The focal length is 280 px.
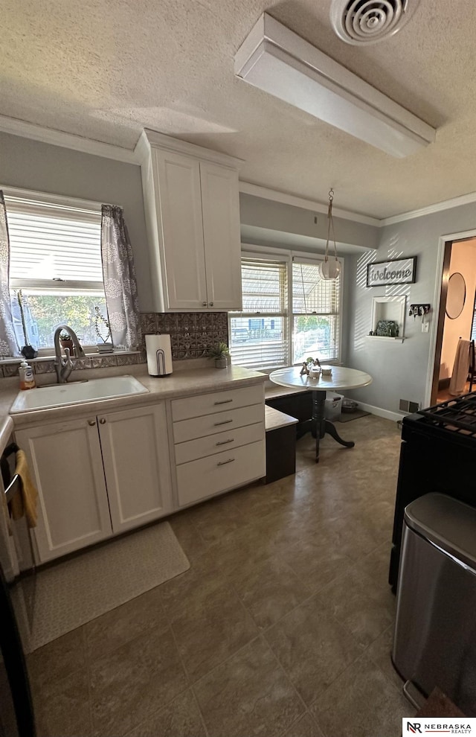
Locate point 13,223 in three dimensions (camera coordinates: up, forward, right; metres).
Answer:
(0.93, 1.79, -1.45)

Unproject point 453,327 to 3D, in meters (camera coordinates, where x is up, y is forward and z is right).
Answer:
(0.68, 4.67, 3.63)

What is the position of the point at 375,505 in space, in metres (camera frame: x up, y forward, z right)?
(-1.00, 2.03, 1.00)

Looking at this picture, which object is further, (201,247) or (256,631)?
(201,247)

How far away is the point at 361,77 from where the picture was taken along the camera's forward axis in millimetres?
1387

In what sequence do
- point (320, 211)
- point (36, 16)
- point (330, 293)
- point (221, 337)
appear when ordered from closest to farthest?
point (36, 16), point (221, 337), point (320, 211), point (330, 293)

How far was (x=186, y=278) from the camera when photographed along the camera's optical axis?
2.04 meters

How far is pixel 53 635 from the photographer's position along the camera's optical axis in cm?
124

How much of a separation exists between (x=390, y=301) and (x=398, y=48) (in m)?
2.68

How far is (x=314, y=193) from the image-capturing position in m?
2.73

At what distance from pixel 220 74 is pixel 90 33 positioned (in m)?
0.56

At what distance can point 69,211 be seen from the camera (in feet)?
6.27

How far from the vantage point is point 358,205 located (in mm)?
3021

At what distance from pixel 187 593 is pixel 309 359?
7.25 feet

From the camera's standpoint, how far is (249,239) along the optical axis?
10.0 feet

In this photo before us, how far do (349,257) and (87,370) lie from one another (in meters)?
3.65

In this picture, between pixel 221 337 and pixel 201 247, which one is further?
pixel 221 337

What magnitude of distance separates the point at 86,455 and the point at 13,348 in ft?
2.91

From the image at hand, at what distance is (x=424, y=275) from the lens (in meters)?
3.15

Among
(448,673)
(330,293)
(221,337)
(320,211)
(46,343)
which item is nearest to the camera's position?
(448,673)

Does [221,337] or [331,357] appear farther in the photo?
[331,357]

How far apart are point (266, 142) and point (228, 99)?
0.46 metres

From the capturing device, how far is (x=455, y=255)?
436cm
